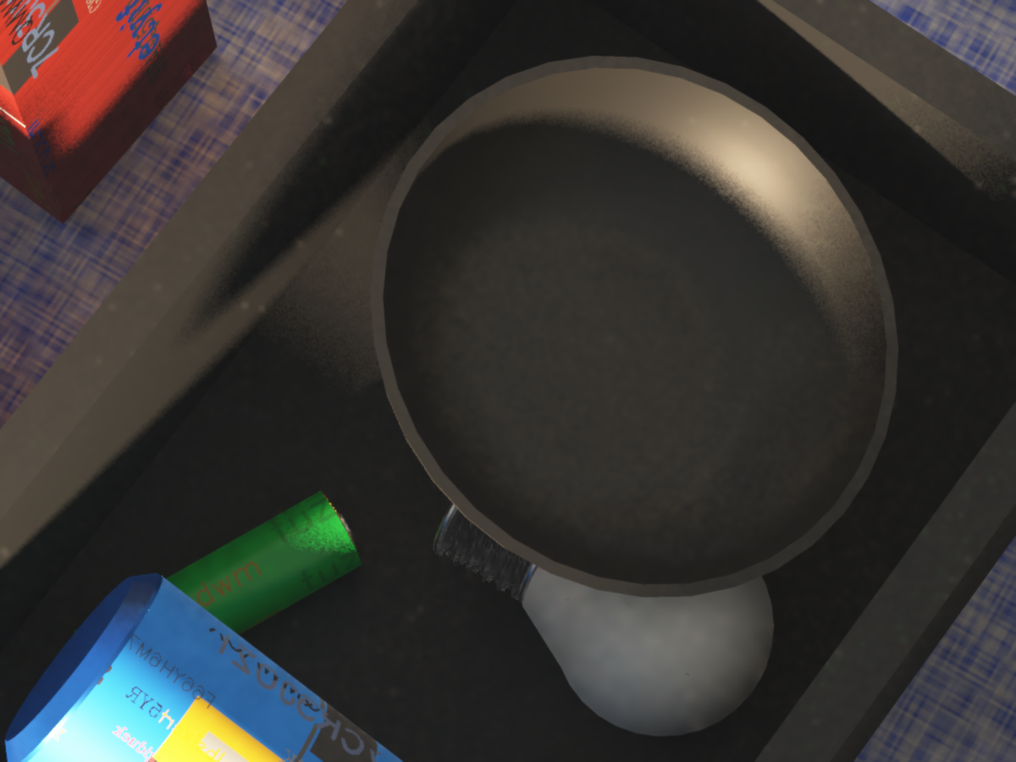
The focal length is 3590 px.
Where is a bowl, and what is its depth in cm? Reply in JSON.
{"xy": [634, 327], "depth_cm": 86.7}
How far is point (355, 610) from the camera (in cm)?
89.4
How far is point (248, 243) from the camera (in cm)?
86.5
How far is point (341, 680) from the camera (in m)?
0.89
